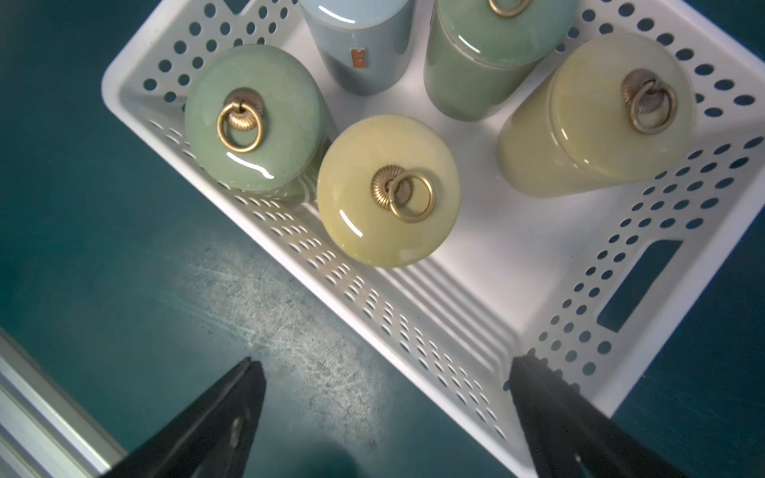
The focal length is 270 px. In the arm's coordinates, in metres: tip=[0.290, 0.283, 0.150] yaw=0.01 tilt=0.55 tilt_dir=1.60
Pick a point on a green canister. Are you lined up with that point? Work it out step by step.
Green canister: pixel (261, 130)
Spot straight below the gripper: (384, 333)
Gap right in the picture ≈ -0.064 m
Gap up in the picture ≈ 0.101 m
Picture right, in the arm's axes = (cos(yaw), sin(yaw)) = (cos(0.01), sin(0.01)) = (1.000, 0.010)
Picture up, in the arm's axes = (-sin(yaw), cos(yaw)) = (-0.010, 1.000)
Move = gap right × picture right + gap up × picture up = -0.064 × (1.000, 0.010) + 0.101 × (-0.010, 1.000) = (-0.065, 0.100) m
New position = tip + move = (0.290, 0.283) + (-0.065, 0.100) = (0.225, 0.383) m
Distance to move = √((-0.065)² + 0.100²) = 0.119 m
Lined up (within 0.02 m)? 0.119 ≥ 0.02, so no
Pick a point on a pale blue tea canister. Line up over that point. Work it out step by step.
Pale blue tea canister: pixel (359, 30)
Spot straight below the gripper: (384, 333)
Gap right in the picture ≈ -0.015 m
Gap up in the picture ≈ 0.164 m
Picture right, in the arm's axes = (cos(yaw), sin(yaw)) = (cos(0.01), sin(0.01)) = (1.000, 0.010)
Picture up, in the arm's axes = (-sin(yaw), cos(yaw)) = (-0.010, 1.000)
Move = gap right × picture right + gap up × picture up = -0.015 × (1.000, 0.010) + 0.164 × (-0.010, 1.000) = (-0.017, 0.164) m
New position = tip + move = (0.290, 0.283) + (-0.017, 0.164) = (0.273, 0.447) m
Distance to move = √((-0.017)² + 0.164²) = 0.165 m
Already lined up (within 0.02 m)? 0.165 ≥ 0.02, so no
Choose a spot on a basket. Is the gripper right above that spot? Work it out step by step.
Basket: pixel (516, 289)
Spot straight below the gripper: (384, 333)
Gap right in the picture ≈ 0.114 m
Gap up in the picture ≈ 0.014 m
Picture right, in the arm's axes = (cos(yaw), sin(yaw)) = (cos(0.01), sin(0.01)) = (1.000, 0.010)
Picture up, in the arm's axes = (-sin(yaw), cos(yaw)) = (-0.010, 1.000)
Move = gap right × picture right + gap up × picture up = 0.114 × (1.000, 0.010) + 0.014 × (-0.010, 1.000) = (0.114, 0.015) m
New position = tip + move = (0.290, 0.283) + (0.114, 0.015) = (0.404, 0.298) m
Distance to move = √(0.114² + 0.015²) = 0.115 m
Lined up (within 0.02 m)? 0.115 ≥ 0.02, so no
